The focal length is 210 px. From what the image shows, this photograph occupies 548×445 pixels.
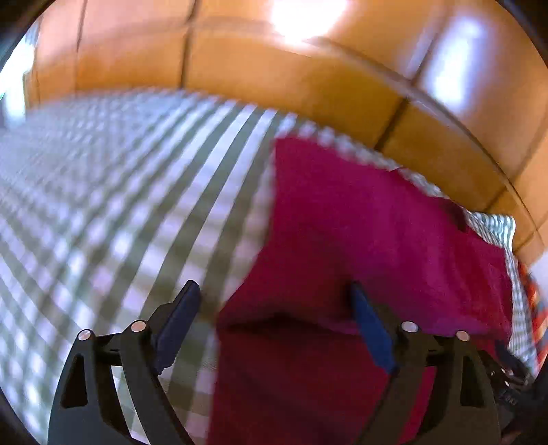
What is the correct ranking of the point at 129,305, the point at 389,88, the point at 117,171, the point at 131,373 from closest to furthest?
1. the point at 131,373
2. the point at 129,305
3. the point at 117,171
4. the point at 389,88

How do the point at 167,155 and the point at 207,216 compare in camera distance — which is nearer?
the point at 207,216

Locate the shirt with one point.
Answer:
(377, 232)

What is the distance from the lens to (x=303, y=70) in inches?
11.12

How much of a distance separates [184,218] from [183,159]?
87 millimetres

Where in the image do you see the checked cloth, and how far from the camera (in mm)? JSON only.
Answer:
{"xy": [119, 204], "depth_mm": 160}

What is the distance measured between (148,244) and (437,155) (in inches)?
19.63

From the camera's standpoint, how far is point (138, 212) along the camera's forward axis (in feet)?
0.529

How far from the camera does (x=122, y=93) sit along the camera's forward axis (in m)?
0.286

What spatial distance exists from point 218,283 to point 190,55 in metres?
0.407

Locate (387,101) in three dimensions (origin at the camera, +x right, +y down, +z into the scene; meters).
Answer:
(0.198, -0.221, 0.286)

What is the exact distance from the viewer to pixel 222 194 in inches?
7.68

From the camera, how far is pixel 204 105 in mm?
298

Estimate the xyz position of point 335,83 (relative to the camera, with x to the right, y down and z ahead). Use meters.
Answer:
(0.102, -0.245, 0.289)

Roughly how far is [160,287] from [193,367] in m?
0.061

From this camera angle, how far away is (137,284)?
0.127 m

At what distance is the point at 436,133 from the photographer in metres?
0.292

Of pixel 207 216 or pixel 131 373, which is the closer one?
pixel 131 373

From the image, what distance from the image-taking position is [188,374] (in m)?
0.103
